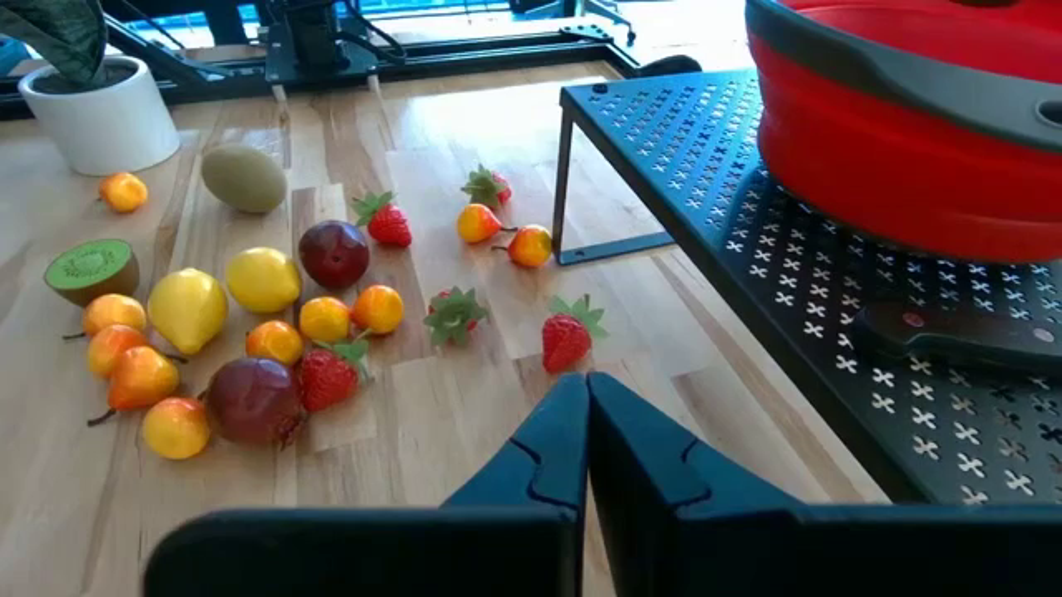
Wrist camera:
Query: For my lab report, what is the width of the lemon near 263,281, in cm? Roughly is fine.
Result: around 4 centimeters
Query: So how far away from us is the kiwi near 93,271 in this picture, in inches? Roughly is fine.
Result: around 14 inches
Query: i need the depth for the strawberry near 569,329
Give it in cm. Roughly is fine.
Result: around 33 centimeters
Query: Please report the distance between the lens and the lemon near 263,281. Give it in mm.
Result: around 346 millimeters
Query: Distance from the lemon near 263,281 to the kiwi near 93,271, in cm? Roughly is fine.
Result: around 11 centimeters
